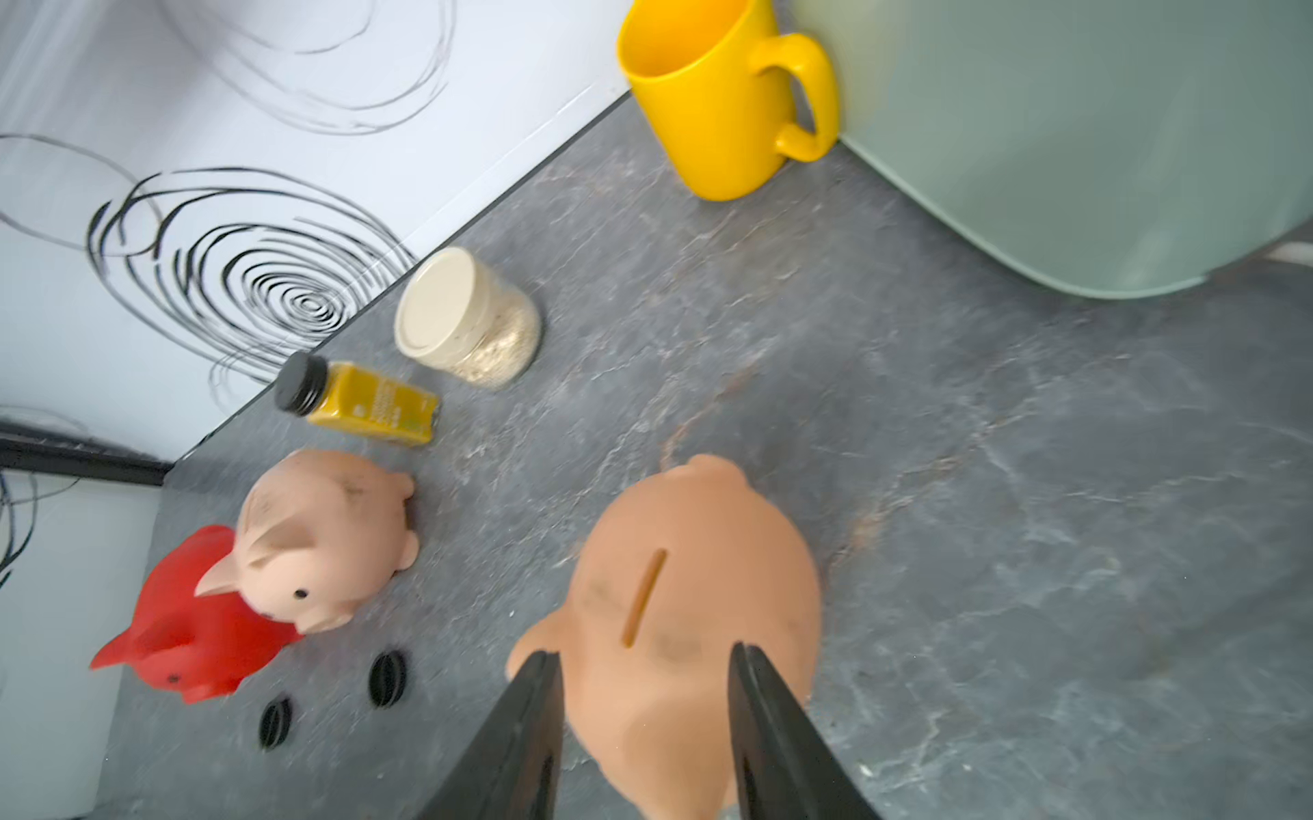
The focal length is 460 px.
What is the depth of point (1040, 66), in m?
0.14
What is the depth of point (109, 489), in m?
0.67
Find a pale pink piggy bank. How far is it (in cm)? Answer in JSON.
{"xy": [325, 539], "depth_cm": 30.1}
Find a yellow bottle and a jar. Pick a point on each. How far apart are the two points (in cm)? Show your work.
Yellow bottle: at (349, 400), depth ≈ 33.2 cm
Jar: at (467, 329), depth ≈ 30.2 cm
Gap in the image plane ≈ 10.6 cm
Depth gap = 33.2 − 30.2 = 3.0 cm
Total distance = √(gap in the image plane² + depth gap²) = √(10.6² + 3.0²) = 11.0 cm
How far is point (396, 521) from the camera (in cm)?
35.2
